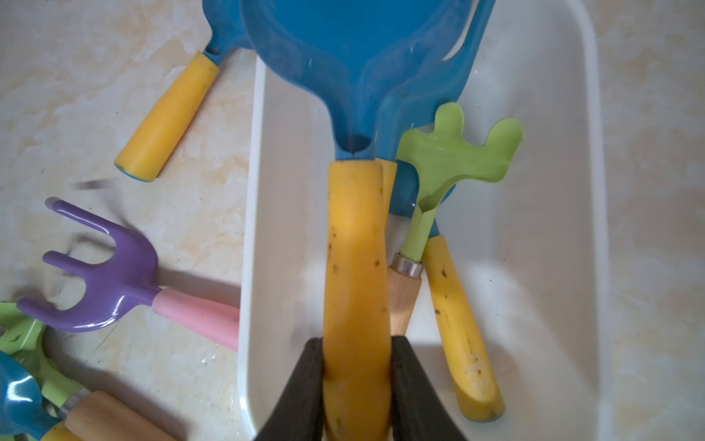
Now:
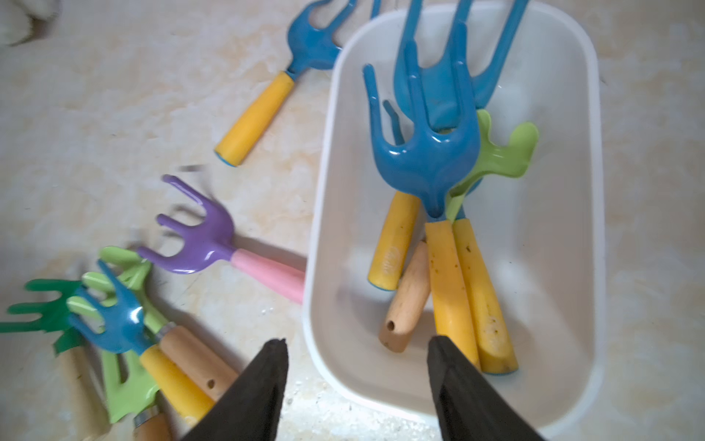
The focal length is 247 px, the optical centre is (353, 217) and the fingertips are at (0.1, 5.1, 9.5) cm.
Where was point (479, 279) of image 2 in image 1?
[458, 311]
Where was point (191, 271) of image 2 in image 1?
[97, 326]
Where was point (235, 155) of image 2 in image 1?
[145, 167]
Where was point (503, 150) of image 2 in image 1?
[480, 150]
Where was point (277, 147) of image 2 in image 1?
[205, 152]
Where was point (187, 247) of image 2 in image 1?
[91, 294]
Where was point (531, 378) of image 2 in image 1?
[521, 419]
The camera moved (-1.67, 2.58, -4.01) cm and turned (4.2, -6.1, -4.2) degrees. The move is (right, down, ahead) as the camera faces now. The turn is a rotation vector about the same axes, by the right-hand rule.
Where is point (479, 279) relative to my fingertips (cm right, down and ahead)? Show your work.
Match in image 1: (458, 311)
Lens distortion: small
Without the rotation = (458, 311) rotated by (-4.2, 6.1, 4.2) degrees = (486, 347)
Shift in y = 347 - 279 = 68 px
Pixels from centre = 347 - 217 = 130 px
Depth = (focal length × move down - pixels from centre × move ahead) / shift = (247 × 2.58 - 130 × (-4.01)) / 68 = (637.26 - (-521.3)) / 68 = 1158.56 / 68 = 17.0 cm
Right of the camera ≈ 8.6 cm
Down from the camera ≈ 4.0 cm
From the fingertips = (right, down, depth) - fingertips = (8.6, 4.0, 17.0) - (0.1, 5.1, 9.5) = (8.5, -1.1, 7.5) cm
Would closing now pinch that exact spot? no
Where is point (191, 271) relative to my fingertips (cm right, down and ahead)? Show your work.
Match in image 1: (97, 326)
Lens distortion: small
Without the rotation = (97, 326) rotated by (-4.2, 6.1, 4.2) degrees = (133, 319)
Shift in x = 133 - 191 = -58 px
Pixels from centre = 133 - 353 = -220 px
Depth = (focal length × move right - pixels from centre × move ahead) / shift = (247 × (-1.67) - (-220) × (-4.01)) / (-58) = (-412.49 - 882.2) / (-58) = -1294.69 / (-58) = 22.3 cm
Right of the camera ≈ -14.8 cm
Down from the camera ≈ 4.6 cm
From the fingertips = (right, down, depth) - fingertips = (-14.8, 4.6, 22.3) - (0.1, 5.1, 9.5) = (-14.9, -0.5, 12.8) cm
Would closing now pinch that exact spot? no
